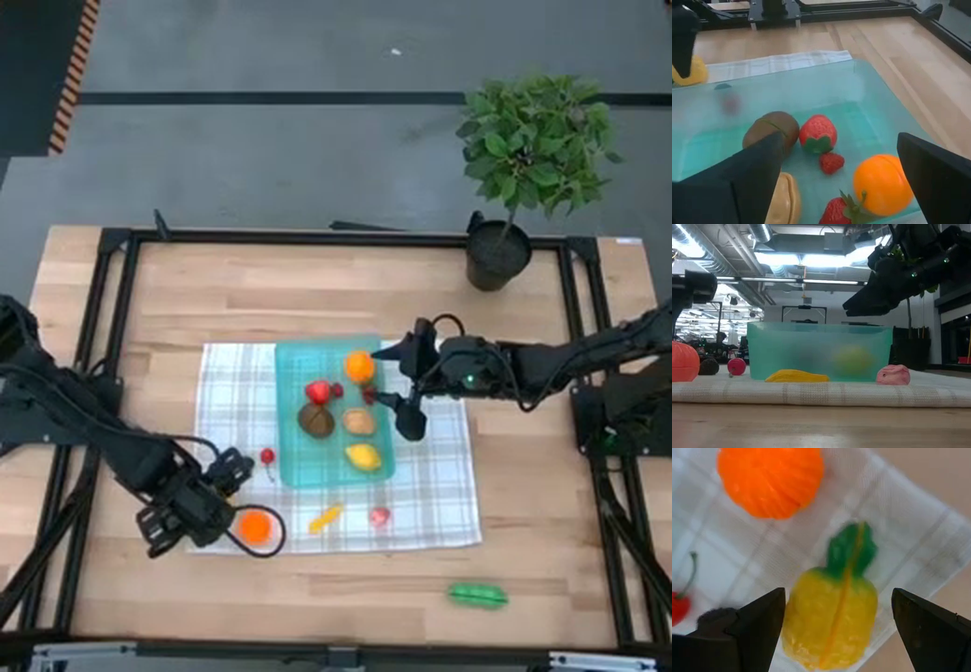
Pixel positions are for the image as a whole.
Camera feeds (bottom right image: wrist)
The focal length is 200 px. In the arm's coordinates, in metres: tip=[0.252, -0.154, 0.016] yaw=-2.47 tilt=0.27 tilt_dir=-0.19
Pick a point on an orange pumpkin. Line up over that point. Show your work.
Orange pumpkin: pixel (770, 479)
Going straight down, the gripper lands at: (840, 597)
Error right in the picture ~ -0.029 m
Error up in the picture ~ 0.057 m
Picture right, in the arm's axes = (cos(yaw), sin(yaw)) = (cos(-2.47), sin(-2.47)) = (-0.783, -0.622)
Picture up, in the arm's axes = (-sin(yaw), cos(yaw)) = (0.622, -0.783)
Move = error right * picture right + error up * picture up = -0.029 * (-0.783, -0.622) + 0.057 * (0.622, -0.783) = (0.058, -0.027) m
Goal = tip + move = (0.252, -0.154) + (0.058, -0.027) = (0.310, -0.181) m
Length of the move = sqrt(0.058**2 + (-0.027)**2) = 0.064 m
Lined up before the move (within 0.02 m)? 0.064 >= 0.02, so no
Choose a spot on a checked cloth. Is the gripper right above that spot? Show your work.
Checked cloth: pixel (913, 529)
Going straight down, the gripper lands at: (840, 597)
Error right in the picture ~ 0.039 m
Error up in the picture ~ 0.037 m
Picture right, in the arm's axes = (cos(yaw), sin(yaw)) = (cos(-2.47), sin(-2.47)) = (-0.783, -0.622)
Picture up, in the arm's axes = (-sin(yaw), cos(yaw)) = (0.622, -0.783)
Move = error right * picture right + error up * picture up = 0.039 * (-0.783, -0.622) + 0.037 * (0.622, -0.783) = (-0.008, -0.053) m
Goal = tip + move = (0.252, -0.154) + (-0.008, -0.053) = (0.244, -0.207) m
Length of the move = sqrt((-0.008)**2 + (-0.053)**2) = 0.054 m
Lined up (within 0.02 m)? 0.054 >= 0.02, so no
